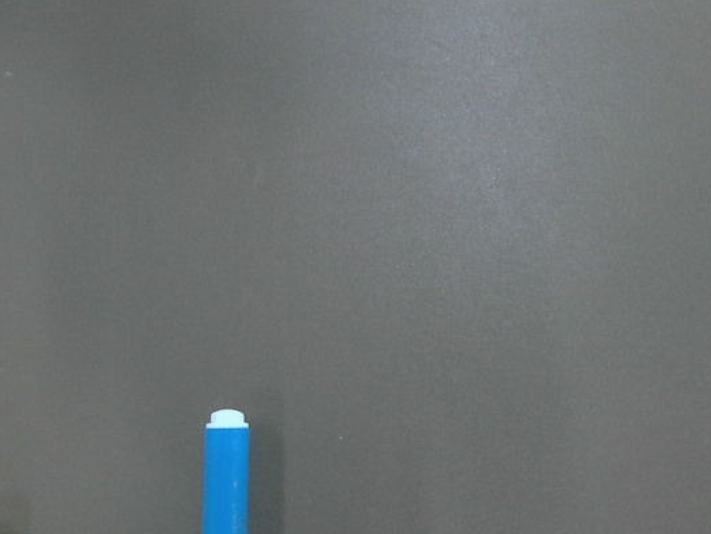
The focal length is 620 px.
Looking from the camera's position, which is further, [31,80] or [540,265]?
[31,80]

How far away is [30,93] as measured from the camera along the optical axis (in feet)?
0.891

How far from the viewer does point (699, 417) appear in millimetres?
229

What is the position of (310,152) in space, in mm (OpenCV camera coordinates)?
(-19, -48, 260)

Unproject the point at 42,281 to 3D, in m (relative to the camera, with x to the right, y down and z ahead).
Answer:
(-0.126, 0.006, 0.250)

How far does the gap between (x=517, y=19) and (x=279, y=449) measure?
0.205 metres

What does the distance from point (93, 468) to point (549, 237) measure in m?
0.196

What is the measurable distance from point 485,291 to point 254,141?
11.4 centimetres

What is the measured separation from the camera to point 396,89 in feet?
0.872

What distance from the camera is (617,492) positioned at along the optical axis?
0.224 m

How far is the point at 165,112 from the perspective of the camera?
0.876ft

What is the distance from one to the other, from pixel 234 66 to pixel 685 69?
0.192 m

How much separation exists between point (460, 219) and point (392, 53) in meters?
0.080

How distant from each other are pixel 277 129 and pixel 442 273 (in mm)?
92

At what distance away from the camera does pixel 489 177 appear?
0.836ft

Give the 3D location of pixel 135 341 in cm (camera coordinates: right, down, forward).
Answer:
(-8.6, 2.9, 24.3)

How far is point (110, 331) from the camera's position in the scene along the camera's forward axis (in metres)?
0.244

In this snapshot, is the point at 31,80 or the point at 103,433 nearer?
the point at 103,433

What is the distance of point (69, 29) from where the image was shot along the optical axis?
0.915 ft

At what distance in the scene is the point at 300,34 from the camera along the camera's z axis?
0.274 meters
